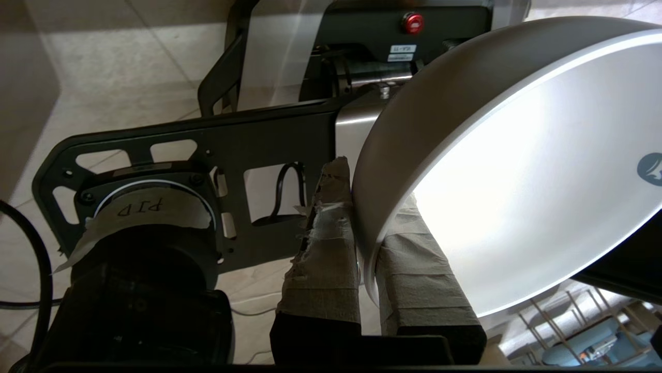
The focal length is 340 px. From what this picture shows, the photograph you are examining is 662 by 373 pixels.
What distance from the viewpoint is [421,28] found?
18.78 inches

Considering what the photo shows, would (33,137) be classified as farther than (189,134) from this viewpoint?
Yes

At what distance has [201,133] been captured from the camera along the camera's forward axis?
0.267m

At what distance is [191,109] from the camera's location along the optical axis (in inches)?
27.35

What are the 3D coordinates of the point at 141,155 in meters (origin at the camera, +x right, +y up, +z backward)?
(-0.148, 0.027, -0.259)

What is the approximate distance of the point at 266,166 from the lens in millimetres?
300

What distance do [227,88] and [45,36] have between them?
32.7 cm

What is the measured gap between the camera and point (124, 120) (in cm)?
66.1

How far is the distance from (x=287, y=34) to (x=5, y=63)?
471 mm

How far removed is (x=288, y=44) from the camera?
0.433 metres

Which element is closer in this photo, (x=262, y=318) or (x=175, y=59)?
(x=175, y=59)

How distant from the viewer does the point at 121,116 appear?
65.1cm

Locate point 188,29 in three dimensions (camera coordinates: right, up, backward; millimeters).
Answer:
(-255, 283, -589)

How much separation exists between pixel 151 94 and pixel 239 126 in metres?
0.479

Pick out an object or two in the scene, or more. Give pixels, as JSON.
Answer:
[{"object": "dish", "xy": [517, 181]}]

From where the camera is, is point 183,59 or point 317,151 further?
point 183,59

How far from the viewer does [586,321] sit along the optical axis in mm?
2536

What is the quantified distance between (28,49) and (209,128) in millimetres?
491
